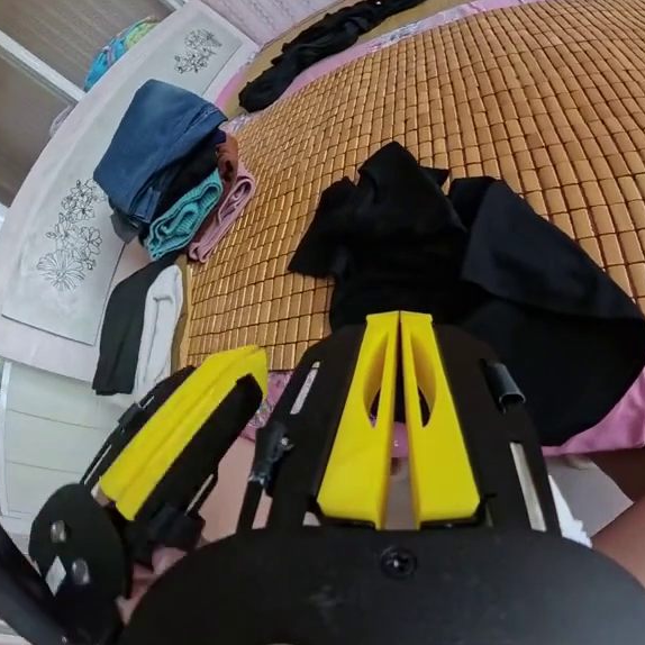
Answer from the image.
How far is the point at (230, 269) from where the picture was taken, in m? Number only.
0.705
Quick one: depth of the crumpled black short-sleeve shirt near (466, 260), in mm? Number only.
296
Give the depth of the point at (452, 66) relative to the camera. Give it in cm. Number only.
50.0
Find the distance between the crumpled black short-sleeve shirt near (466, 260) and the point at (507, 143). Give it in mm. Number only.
261
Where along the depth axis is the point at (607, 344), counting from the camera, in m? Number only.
0.225
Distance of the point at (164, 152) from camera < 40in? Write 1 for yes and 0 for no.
1
